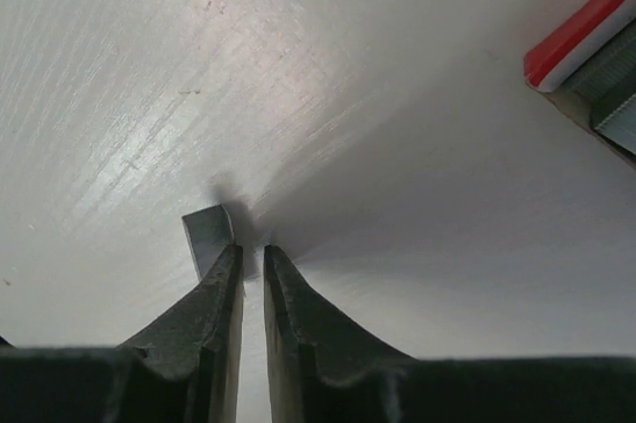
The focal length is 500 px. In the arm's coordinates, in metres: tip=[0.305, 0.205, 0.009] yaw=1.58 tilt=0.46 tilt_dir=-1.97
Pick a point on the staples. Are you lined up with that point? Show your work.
Staples: at (208, 236)
Spot straight below the gripper: (257, 248)
Error right in the picture ≈ -0.015 m
Error up in the picture ≈ 0.001 m
Picture right, in the arm's axes = (cos(yaw), sin(yaw)) = (cos(1.58), sin(1.58)) = (-0.009, 1.000)
Picture up, in the arm's axes = (-sin(yaw), cos(yaw)) = (-1.000, -0.009)
Move = error right × picture right + error up × picture up = -0.015 × (-0.009, 1.000) + 0.001 × (-1.000, -0.009) = (-0.001, -0.015) m
New position = tip + move = (0.305, 0.205) + (-0.001, -0.015) = (0.304, 0.190) m
Length of the move = √((-0.001)² + (-0.015)²) = 0.015 m
Lined up (within 0.02 m)? 0.015 < 0.02, so yes
